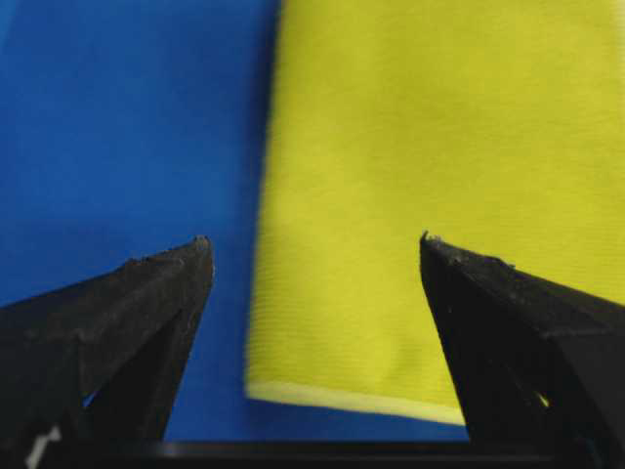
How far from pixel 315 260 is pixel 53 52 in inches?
5.15

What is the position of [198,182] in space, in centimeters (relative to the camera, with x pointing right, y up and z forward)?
(-3.8, 1.8, 23.0)

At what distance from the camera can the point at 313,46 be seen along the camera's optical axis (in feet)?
0.793

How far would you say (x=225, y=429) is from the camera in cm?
20.9

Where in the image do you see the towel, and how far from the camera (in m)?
(439, 147), 0.239 m

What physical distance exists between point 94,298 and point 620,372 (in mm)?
75

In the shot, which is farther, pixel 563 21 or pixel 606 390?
pixel 563 21

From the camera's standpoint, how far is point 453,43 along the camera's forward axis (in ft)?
0.822

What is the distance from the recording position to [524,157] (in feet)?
0.788

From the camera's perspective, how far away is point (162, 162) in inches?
9.10

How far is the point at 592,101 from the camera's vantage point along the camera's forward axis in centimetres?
24.8

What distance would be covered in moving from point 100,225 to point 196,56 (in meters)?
0.076

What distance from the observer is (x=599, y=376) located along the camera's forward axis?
0.076m

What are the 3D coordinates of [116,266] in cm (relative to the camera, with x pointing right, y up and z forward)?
(-6.6, -1.3, 22.0)

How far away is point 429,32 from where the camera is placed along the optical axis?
0.824 ft

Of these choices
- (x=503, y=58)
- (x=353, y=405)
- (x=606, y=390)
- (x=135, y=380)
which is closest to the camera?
(x=606, y=390)

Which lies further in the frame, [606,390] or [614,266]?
[614,266]

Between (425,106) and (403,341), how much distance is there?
0.093 meters
